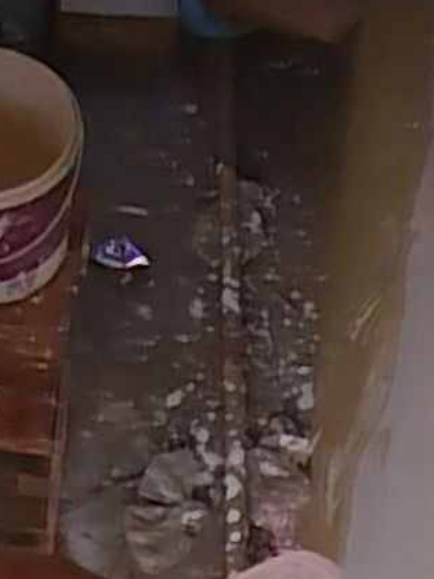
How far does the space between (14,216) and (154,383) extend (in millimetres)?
790

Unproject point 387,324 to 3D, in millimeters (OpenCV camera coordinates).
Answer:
(217, 44, 1324)

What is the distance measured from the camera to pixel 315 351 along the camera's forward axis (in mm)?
1713

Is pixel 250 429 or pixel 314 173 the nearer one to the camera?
pixel 250 429

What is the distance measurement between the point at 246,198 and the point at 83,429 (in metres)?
0.57

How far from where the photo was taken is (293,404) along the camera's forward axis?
1.68m

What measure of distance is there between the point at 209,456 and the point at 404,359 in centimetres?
50.3

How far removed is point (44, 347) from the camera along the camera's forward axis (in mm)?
1003

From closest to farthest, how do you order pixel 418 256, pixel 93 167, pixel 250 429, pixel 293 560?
1. pixel 293 560
2. pixel 418 256
3. pixel 250 429
4. pixel 93 167

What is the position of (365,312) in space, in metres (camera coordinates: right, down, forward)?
(0.201, 0.032, 1.408)

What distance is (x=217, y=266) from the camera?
1762mm

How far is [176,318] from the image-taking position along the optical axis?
1.71 meters

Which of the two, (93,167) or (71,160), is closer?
(71,160)

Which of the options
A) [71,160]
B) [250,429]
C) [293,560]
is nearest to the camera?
[293,560]

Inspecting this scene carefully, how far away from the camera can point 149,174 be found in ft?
6.17

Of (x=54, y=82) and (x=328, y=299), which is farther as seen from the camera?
(x=328, y=299)

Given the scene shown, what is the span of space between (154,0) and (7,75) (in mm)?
1113

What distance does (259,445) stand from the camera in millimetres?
1604

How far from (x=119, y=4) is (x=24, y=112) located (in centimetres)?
111.2

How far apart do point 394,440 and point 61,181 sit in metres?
0.45

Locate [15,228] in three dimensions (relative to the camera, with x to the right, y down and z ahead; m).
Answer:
(-0.186, -0.056, 0.919)

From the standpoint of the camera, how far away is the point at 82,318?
5.505ft

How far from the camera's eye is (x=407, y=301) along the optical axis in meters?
1.23
